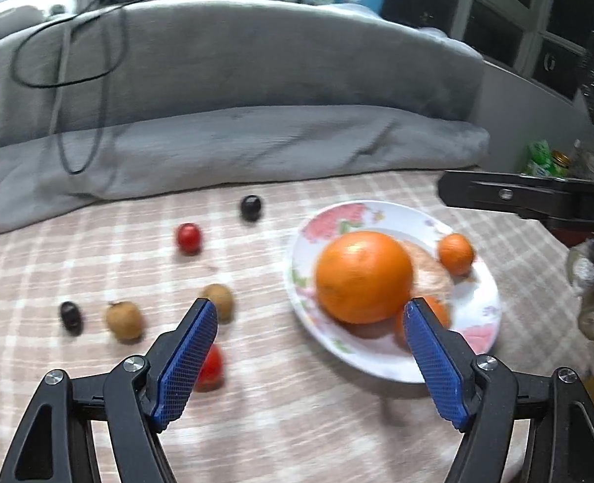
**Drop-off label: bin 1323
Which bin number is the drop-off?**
Bin 1323

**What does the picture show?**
A gripper with two blue-padded fingers is over a checked cloth, with a floral plate of orange fruit and several small round items beside it.

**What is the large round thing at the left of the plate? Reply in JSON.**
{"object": "orange"}

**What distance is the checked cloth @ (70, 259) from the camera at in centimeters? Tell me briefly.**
22.1 cm.

